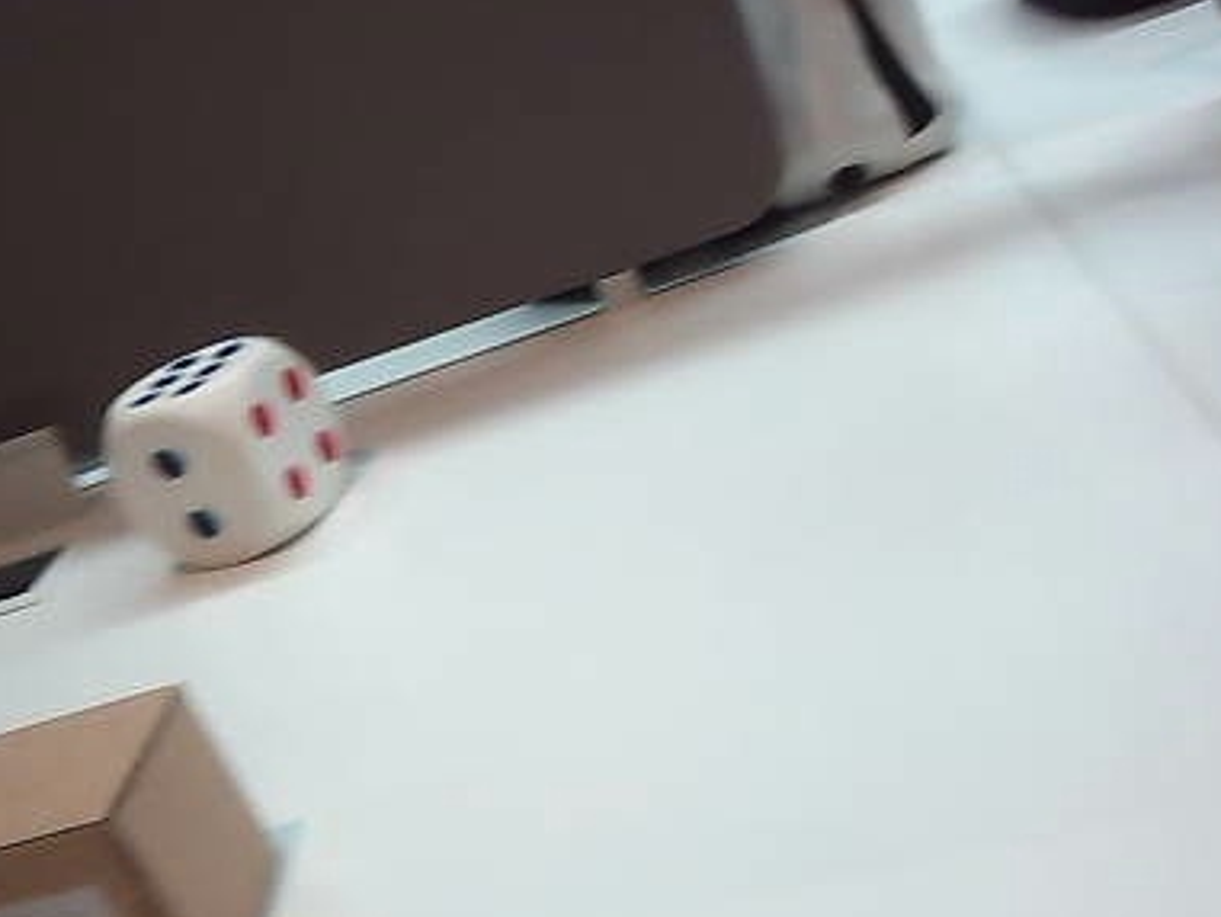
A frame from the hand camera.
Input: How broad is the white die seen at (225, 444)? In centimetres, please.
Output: roughly 11.2 centimetres
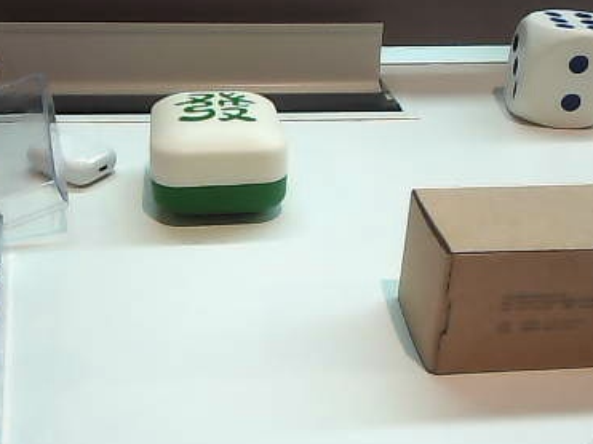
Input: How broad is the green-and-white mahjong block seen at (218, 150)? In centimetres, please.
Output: roughly 8.4 centimetres
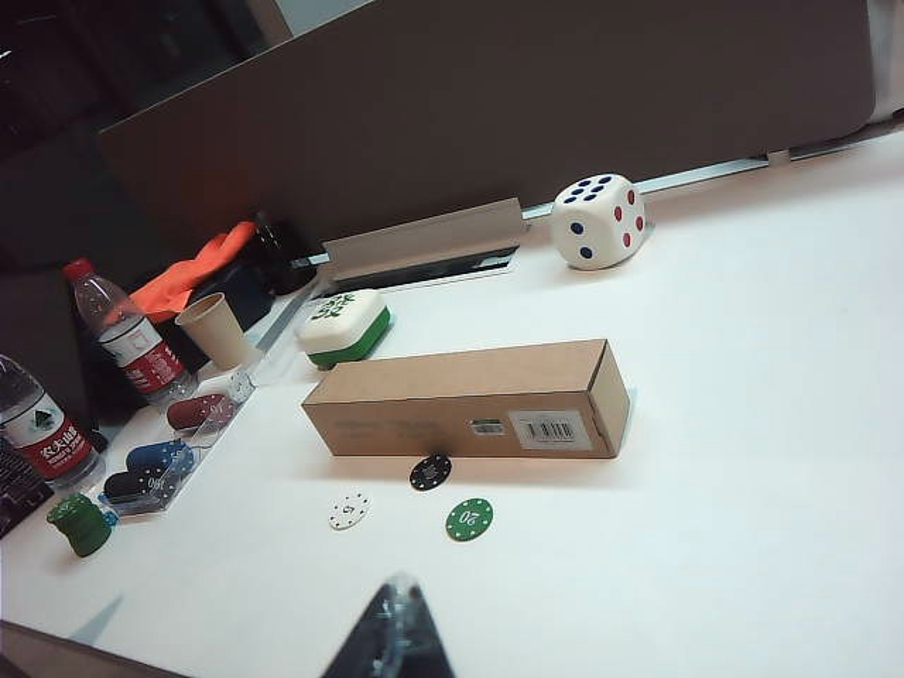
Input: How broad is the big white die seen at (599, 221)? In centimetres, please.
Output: roughly 11.0 centimetres
